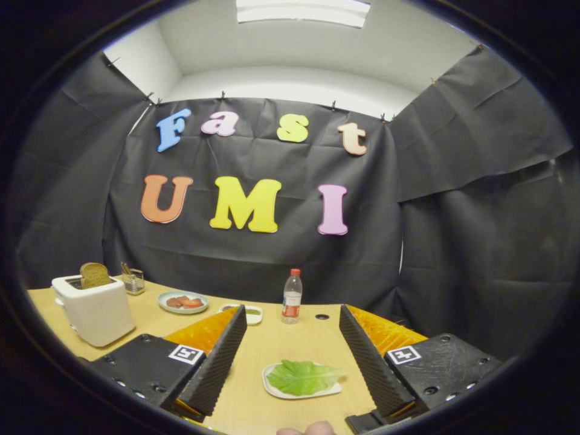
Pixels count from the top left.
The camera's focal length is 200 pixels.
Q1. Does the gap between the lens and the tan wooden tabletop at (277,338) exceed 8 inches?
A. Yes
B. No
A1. A.

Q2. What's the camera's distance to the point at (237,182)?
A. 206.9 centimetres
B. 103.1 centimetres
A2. B.

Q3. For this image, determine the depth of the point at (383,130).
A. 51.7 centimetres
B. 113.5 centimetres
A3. B.

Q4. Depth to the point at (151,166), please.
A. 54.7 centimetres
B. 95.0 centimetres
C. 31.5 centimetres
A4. B.

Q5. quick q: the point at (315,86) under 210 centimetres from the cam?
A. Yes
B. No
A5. A.

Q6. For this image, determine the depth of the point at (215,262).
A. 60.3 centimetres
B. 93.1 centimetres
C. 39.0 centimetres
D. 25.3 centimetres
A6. B.

